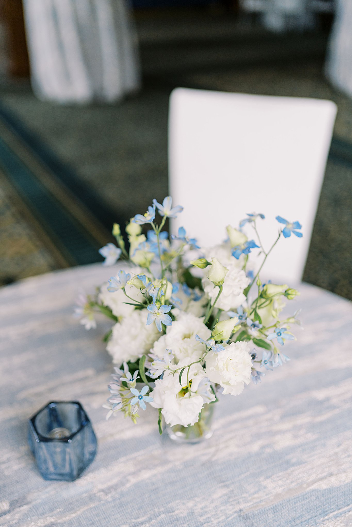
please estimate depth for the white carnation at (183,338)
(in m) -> 0.857 metres or so.
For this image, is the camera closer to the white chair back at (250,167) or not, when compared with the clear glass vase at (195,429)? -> no
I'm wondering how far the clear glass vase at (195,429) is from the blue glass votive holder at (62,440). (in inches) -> It comes to 7.1 inches.
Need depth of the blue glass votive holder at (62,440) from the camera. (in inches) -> It's about 34.9 inches away.
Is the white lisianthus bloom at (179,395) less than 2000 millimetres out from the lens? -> yes
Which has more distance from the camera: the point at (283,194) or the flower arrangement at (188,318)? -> The point at (283,194), it's more distant.
